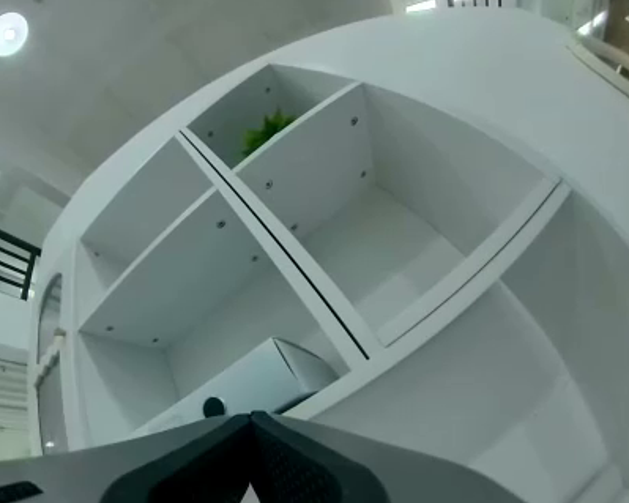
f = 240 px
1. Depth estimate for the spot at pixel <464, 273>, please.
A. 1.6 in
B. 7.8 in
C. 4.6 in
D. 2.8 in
B
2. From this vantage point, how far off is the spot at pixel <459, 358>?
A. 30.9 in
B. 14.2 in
B
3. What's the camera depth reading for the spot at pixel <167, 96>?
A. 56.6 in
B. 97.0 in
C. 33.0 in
B
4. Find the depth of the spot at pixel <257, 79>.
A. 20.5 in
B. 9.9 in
A
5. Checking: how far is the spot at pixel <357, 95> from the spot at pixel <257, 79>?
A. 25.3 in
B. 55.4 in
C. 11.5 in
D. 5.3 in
C
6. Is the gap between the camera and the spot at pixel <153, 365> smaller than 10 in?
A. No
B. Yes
A
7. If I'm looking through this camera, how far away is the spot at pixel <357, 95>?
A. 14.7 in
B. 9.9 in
A
